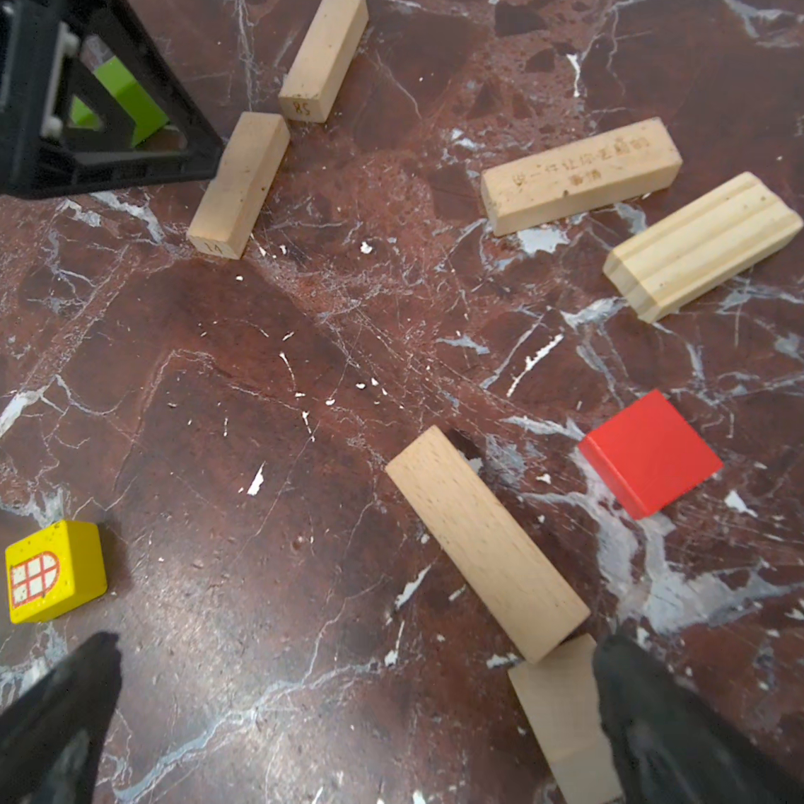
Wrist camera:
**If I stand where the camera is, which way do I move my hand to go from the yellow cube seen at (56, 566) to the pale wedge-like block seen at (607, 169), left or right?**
right

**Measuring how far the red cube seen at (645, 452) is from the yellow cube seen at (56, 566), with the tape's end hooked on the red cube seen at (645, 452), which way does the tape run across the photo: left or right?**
left

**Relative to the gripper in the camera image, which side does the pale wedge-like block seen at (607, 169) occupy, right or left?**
right

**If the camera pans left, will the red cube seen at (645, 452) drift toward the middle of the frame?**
no

